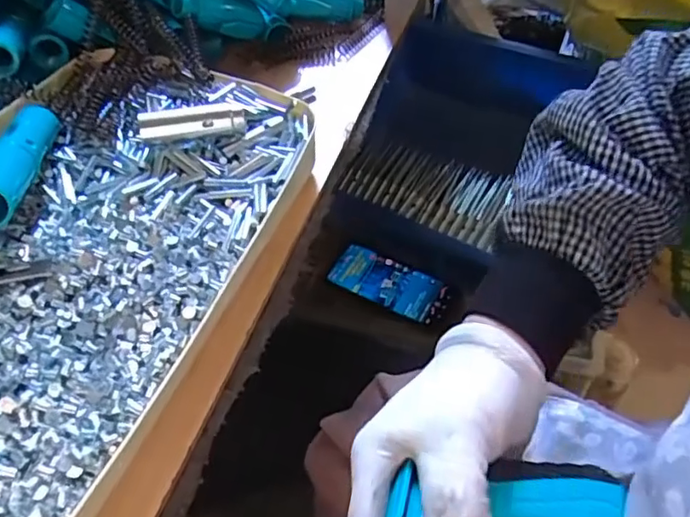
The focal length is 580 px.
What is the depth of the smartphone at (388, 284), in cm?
73.5
